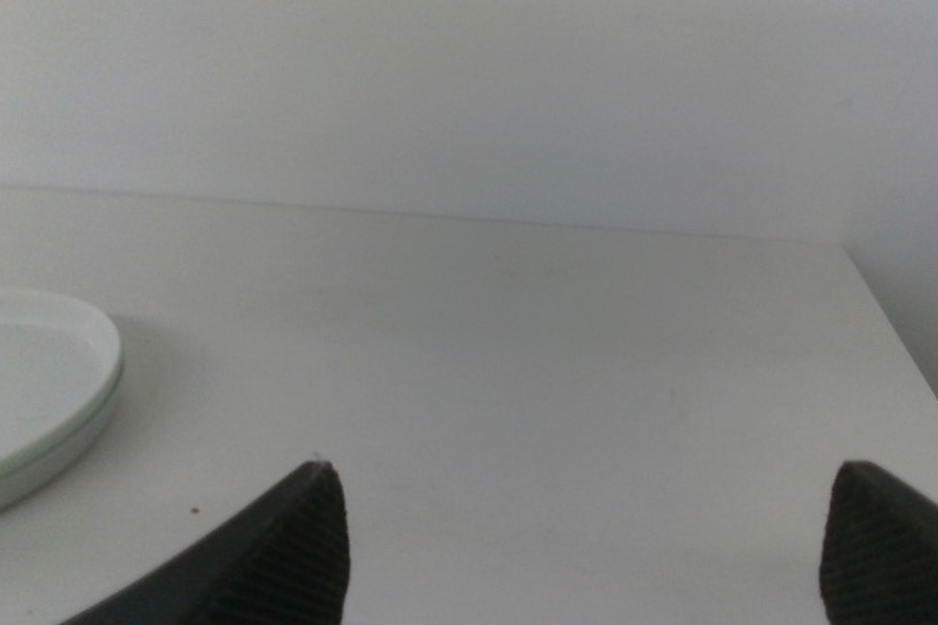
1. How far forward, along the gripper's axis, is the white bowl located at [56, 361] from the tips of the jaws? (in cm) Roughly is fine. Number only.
28
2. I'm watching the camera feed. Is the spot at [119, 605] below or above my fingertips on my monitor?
below
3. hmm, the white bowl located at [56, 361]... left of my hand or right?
left
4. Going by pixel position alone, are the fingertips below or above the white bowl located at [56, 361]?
below
